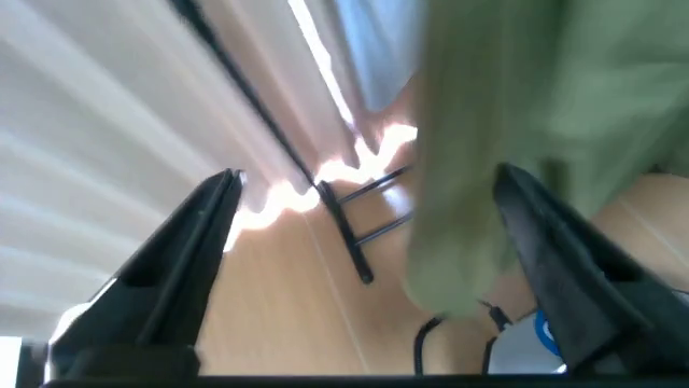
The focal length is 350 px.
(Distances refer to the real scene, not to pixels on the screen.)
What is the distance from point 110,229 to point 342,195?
73.9cm

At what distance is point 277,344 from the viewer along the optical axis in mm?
1122

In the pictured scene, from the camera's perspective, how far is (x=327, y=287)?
114.2 cm

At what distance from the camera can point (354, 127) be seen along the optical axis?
110.1cm

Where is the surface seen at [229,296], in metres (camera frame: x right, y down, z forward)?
(-0.389, 0.354, 1.238)

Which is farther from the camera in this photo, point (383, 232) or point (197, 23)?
point (383, 232)

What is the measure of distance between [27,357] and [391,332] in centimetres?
134.5

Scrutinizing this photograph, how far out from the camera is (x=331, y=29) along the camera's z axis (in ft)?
2.648

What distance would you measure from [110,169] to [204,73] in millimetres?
361

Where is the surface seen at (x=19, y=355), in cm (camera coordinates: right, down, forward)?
(-115.5, 57.4, 127.6)

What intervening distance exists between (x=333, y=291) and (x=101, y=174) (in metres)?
0.725

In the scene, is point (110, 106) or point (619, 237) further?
point (619, 237)

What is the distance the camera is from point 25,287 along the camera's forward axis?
3.732 ft

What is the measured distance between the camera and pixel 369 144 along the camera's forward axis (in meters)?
1.197

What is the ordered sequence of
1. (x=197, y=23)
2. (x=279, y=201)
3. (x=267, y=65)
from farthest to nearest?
(x=279, y=201) > (x=267, y=65) > (x=197, y=23)

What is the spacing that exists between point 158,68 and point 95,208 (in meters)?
0.486

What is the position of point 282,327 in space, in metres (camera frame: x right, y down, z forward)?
(-0.189, 0.422, 1.138)

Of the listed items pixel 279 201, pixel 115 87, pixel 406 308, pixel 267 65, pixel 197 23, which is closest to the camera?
pixel 197 23

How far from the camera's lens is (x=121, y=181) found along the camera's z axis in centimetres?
94.9

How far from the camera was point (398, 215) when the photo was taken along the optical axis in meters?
1.162

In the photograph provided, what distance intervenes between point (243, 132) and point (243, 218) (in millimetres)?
430

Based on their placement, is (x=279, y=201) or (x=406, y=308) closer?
(x=406, y=308)

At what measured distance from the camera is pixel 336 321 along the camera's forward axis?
1.093 metres
